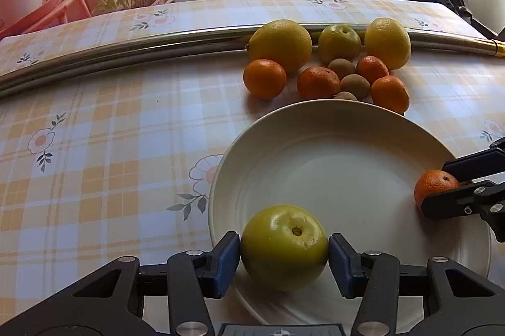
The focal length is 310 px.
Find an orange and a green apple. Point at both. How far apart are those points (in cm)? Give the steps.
Orange: at (264, 77), depth ≈ 25.9 cm
Green apple: at (284, 247), depth ≈ 13.6 cm
Gap in the image plane ≈ 11.6 cm
Depth gap = 25.9 − 13.6 = 12.3 cm
Distance = √(gap in the image plane² + depth gap²) = √(11.6² + 12.3²) = 16.9 cm
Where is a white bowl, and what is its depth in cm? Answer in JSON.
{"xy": [348, 162], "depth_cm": 23.9}
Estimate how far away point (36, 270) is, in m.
0.155
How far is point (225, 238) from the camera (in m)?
0.133
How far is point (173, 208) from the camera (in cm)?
20.3
